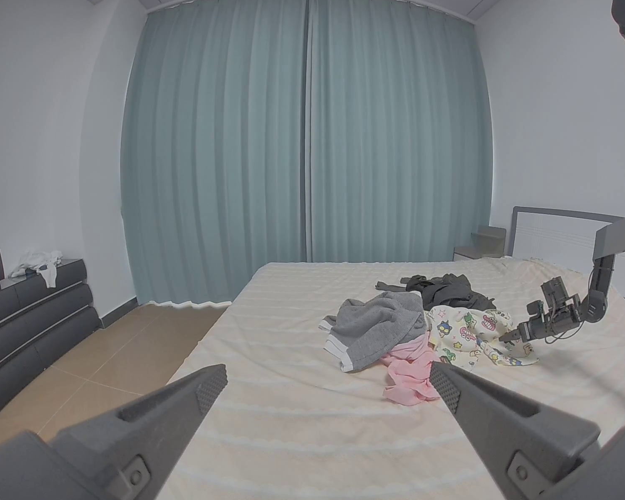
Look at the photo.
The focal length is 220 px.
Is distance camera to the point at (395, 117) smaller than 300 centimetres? Yes.
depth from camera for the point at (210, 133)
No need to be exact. 146 centimetres.
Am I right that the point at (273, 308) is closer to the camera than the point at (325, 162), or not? Yes.
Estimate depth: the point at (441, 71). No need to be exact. 141 centimetres.
